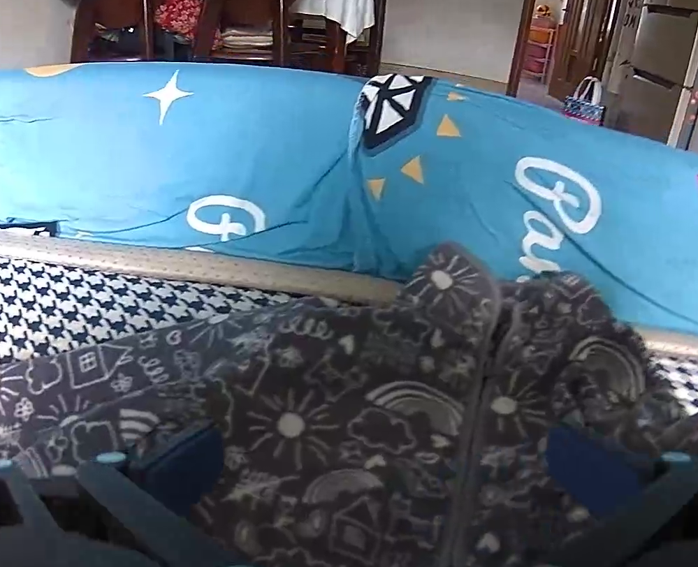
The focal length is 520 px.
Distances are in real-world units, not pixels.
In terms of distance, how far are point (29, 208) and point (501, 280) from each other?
0.49m

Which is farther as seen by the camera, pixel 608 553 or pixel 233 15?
pixel 233 15

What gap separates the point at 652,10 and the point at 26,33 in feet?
8.96

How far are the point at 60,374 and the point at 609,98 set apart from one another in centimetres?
311.8

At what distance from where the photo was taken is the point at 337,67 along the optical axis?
6.012 ft

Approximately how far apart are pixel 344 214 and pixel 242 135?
4.57 inches

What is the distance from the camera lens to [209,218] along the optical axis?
463 millimetres

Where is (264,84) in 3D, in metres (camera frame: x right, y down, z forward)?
(-0.078, -0.178, 0.439)

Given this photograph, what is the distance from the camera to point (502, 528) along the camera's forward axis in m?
0.26

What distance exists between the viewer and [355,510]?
0.26 m

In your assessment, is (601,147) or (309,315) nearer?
(309,315)

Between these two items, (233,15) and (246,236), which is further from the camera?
(233,15)

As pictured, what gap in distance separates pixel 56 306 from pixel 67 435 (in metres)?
0.18

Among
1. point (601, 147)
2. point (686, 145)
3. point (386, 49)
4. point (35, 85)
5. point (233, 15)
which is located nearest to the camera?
point (601, 147)

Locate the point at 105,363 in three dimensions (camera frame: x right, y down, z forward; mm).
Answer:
(-171, 54, 334)

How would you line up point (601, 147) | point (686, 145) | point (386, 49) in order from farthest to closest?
point (386, 49) → point (686, 145) → point (601, 147)

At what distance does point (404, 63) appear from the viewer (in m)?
3.86

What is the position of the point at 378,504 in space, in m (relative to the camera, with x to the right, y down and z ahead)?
(0.015, 0.122, 0.269)

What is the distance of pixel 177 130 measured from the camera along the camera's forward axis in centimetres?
44.9

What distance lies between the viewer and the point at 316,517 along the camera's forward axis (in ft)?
0.85

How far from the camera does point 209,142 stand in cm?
44.8

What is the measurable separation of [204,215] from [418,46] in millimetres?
3828

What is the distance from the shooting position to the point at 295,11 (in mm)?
1649
